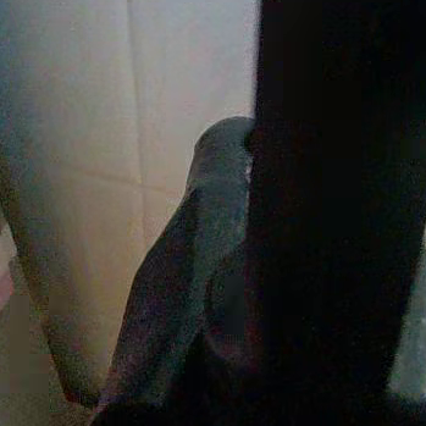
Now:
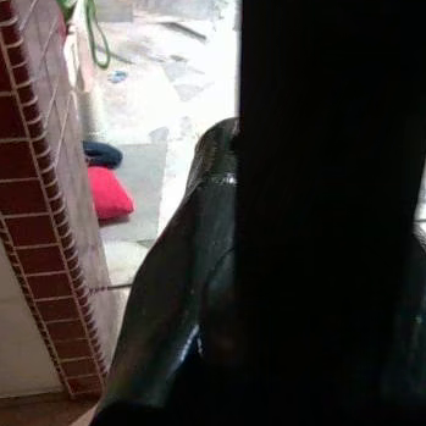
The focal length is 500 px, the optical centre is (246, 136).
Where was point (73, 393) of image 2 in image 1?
out of view
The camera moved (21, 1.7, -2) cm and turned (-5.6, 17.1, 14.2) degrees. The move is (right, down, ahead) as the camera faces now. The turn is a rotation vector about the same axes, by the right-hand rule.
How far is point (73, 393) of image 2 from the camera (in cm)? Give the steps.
Match in image 1: out of view, so can't triangulate
Depth by eye ≈ 78.0 cm
